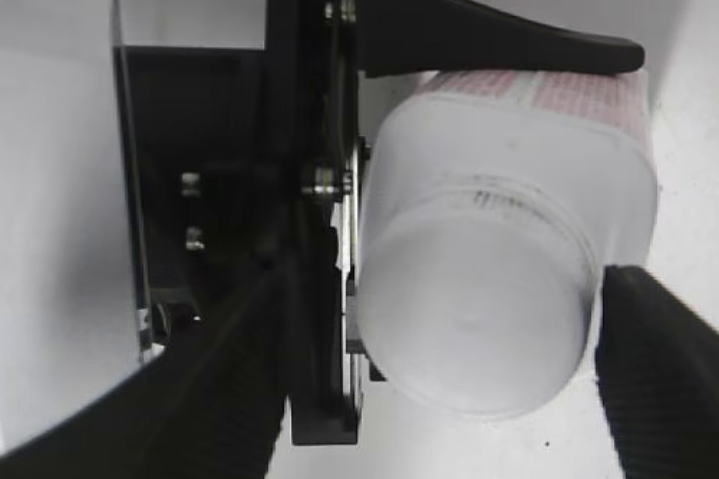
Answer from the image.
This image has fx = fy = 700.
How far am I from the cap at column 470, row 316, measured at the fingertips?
The gap between the jaw tips and the cap at column 470, row 316 is about 1.1 cm.

